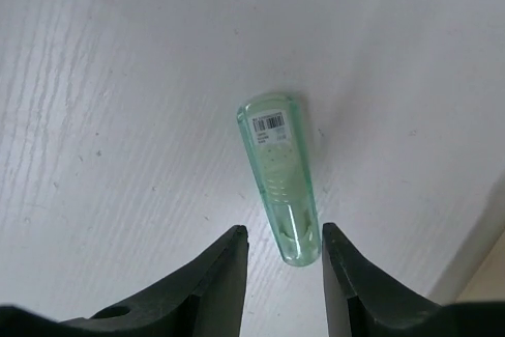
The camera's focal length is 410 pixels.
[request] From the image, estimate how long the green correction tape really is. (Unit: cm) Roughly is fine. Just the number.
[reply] 9
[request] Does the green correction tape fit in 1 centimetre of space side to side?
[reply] Nope.
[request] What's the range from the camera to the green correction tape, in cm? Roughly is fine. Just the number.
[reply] 18
